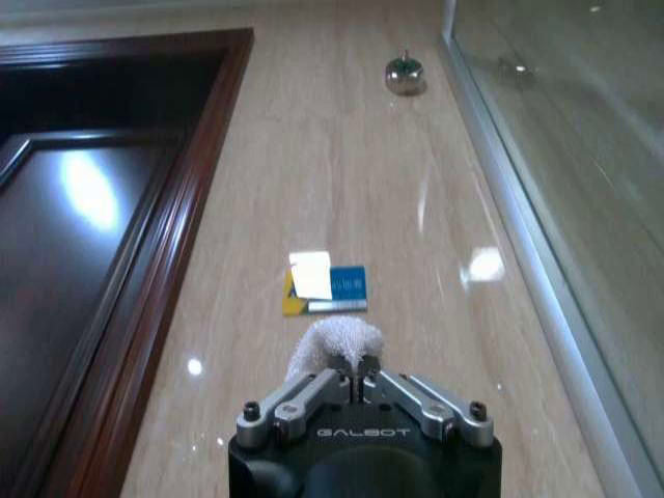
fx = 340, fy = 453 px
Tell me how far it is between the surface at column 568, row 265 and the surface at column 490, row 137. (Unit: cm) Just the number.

24.7

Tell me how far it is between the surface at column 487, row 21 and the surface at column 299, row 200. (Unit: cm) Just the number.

51.1

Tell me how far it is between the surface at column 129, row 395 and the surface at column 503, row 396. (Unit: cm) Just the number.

44.7

